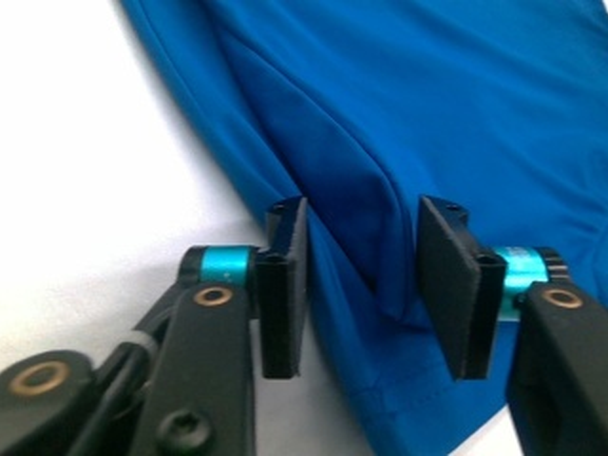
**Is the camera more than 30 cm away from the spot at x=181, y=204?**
No

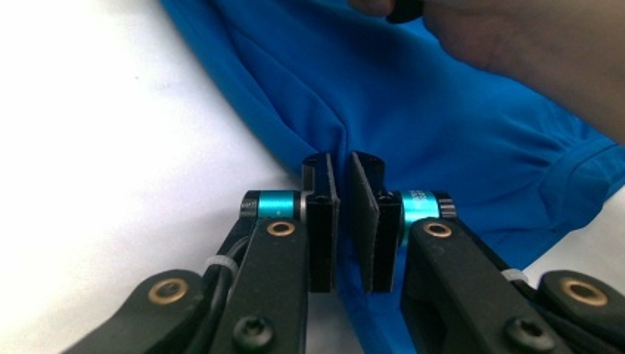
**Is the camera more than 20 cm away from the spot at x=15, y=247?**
No

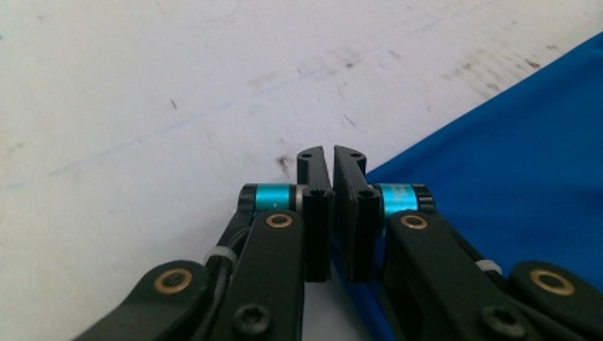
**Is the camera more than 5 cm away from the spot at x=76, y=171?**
Yes

